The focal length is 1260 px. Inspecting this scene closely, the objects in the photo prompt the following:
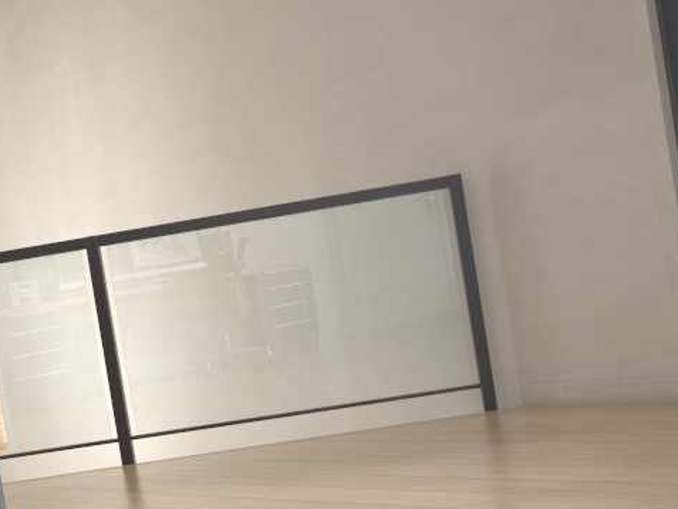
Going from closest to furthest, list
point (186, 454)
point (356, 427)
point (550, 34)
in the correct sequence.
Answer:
1. point (550, 34)
2. point (356, 427)
3. point (186, 454)

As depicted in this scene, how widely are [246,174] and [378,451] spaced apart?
2113 millimetres

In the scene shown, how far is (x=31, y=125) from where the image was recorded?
7.72 m

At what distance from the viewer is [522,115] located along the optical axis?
5.23 meters

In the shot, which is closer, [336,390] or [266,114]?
[336,390]

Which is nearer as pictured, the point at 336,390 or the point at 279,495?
the point at 279,495

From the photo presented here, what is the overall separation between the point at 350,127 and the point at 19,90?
282 cm

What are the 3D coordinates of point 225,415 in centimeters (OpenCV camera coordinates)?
(-49, 69, 538)

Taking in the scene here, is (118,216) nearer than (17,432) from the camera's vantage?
No

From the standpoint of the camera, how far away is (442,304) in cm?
539

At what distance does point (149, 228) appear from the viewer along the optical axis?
536 cm

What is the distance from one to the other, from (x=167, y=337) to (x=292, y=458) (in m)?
0.87

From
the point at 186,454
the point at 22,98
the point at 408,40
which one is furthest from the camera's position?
the point at 22,98

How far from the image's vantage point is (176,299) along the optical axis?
5.38 metres

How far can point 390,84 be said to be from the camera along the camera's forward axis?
5.69 metres

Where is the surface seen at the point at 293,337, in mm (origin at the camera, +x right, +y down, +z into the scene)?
(-194, 355, 5383)

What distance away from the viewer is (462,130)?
17.9ft

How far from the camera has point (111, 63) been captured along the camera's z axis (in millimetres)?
7081

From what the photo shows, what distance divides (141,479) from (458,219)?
67.1 inches

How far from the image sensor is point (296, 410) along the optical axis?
5386 mm

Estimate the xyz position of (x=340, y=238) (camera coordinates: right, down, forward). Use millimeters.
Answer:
(3, -68, 5387)

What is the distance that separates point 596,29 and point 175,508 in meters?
2.40

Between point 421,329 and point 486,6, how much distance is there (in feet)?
4.42
